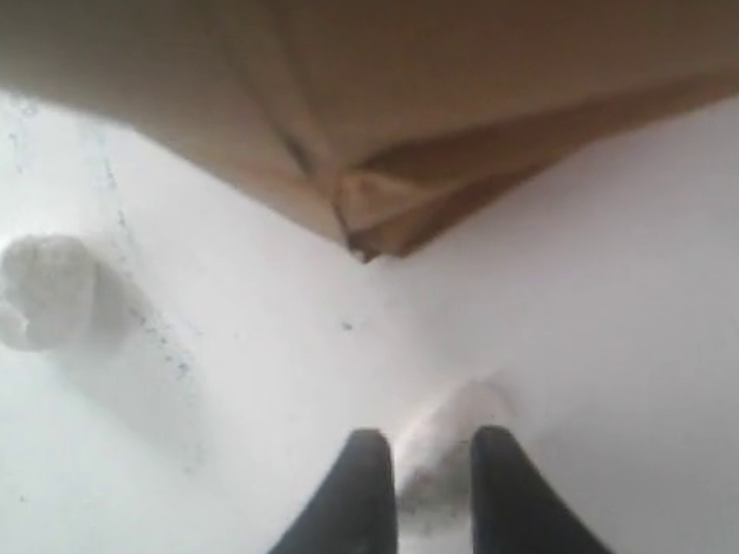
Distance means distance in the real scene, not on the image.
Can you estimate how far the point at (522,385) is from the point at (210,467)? My estimate is 2.3 in.
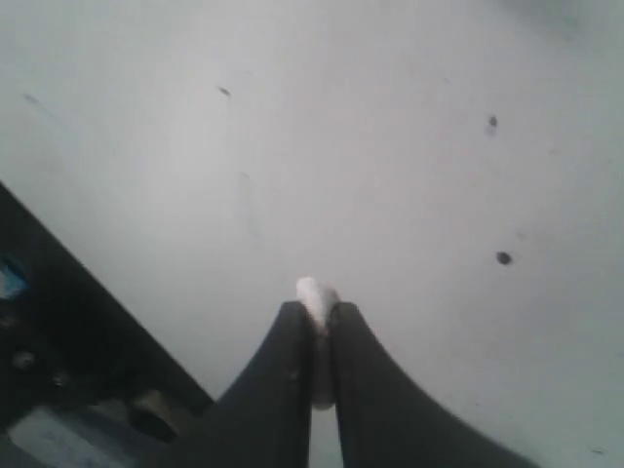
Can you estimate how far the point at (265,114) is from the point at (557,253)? My estimate is 4.2 in.
